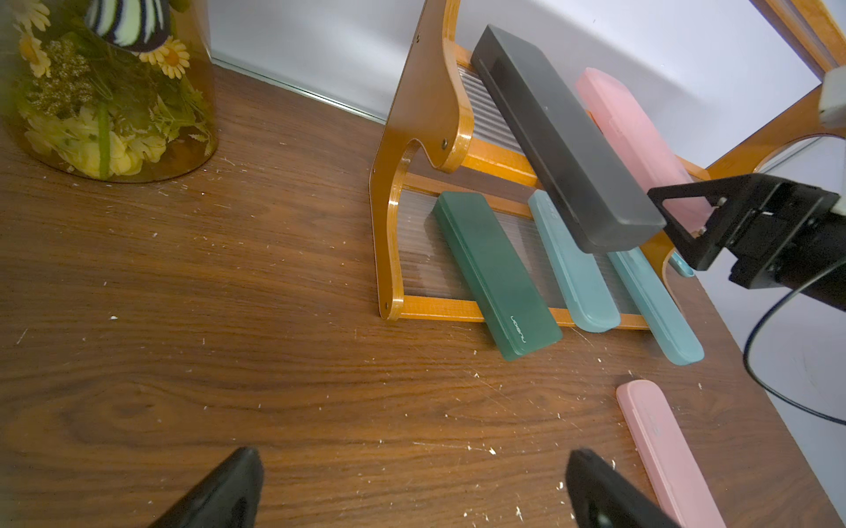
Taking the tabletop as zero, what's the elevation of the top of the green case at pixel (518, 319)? 0.053 m
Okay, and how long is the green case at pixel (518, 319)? 0.192 m
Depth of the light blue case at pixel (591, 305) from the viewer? 0.374 m
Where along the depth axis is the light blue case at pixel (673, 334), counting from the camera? 0.424 m
